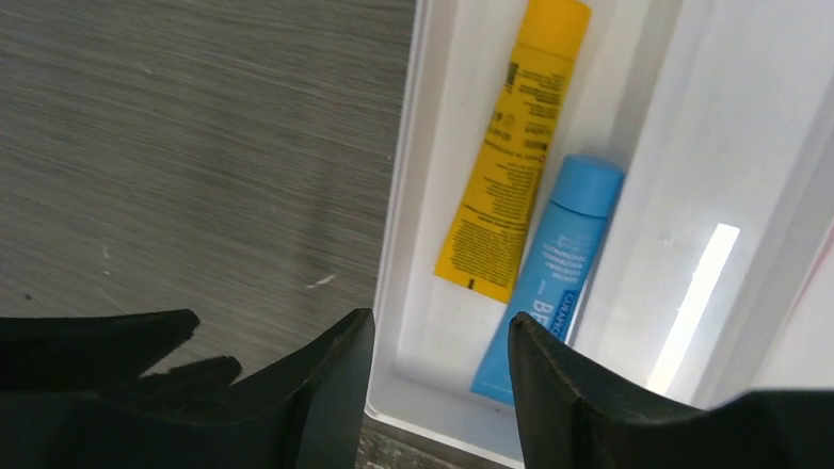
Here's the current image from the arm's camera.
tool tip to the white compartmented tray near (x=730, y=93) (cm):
17.2
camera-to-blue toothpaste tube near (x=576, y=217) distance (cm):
21.9
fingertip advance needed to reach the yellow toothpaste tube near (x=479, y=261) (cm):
8.1
